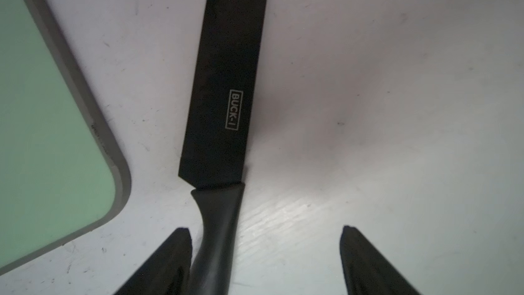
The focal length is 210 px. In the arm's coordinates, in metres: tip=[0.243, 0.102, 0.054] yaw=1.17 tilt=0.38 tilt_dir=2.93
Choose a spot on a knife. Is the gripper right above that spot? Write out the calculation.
Knife: at (227, 80)
Spot straight below the gripper: (269, 193)
Gap right in the picture ≈ -0.028 m
Gap up in the picture ≈ 0.071 m
Picture right, in the arm's axes = (cos(yaw), sin(yaw)) = (cos(1.17), sin(1.17)) = (0.390, 0.921)
Picture up, in the arm's axes = (-sin(yaw), cos(yaw)) = (-0.921, 0.390)
Move = gap right * picture right + gap up * picture up = -0.028 * (0.390, 0.921) + 0.071 * (-0.921, 0.390) = (-0.076, 0.002) m
Goal = tip + move = (0.243, 0.102) + (-0.076, 0.002) = (0.167, 0.104) m
Distance to move = sqrt((-0.076)^2 + 0.002^2) = 0.076 m
Lined up (within 0.02 m)? 0.076 >= 0.02, so no
